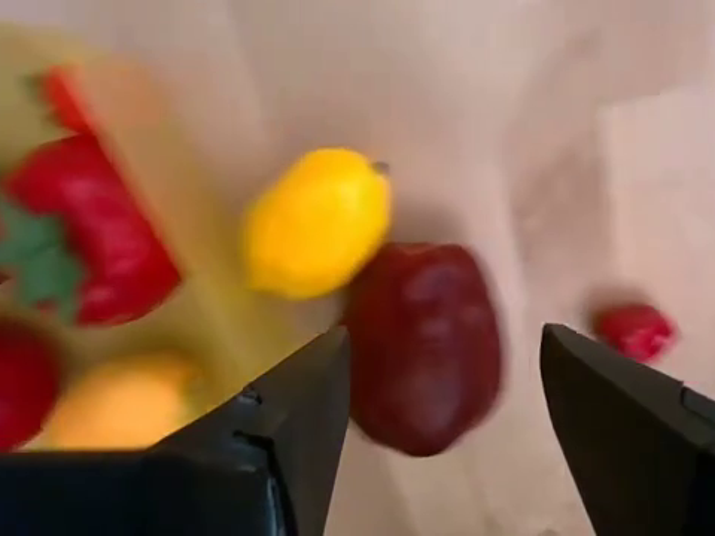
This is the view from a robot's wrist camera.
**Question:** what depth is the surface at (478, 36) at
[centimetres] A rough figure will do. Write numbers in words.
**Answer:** twenty centimetres

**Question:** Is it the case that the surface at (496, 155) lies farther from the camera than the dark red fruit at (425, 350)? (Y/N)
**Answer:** Y

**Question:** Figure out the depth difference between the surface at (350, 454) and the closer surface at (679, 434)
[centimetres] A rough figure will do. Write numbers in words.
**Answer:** twenty-three centimetres

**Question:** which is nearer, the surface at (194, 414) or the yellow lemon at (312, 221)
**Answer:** the yellow lemon at (312, 221)

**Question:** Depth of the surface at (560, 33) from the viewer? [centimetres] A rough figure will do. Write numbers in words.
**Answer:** nineteen centimetres

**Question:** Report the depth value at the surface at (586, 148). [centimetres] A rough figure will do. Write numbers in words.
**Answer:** twenty-one centimetres

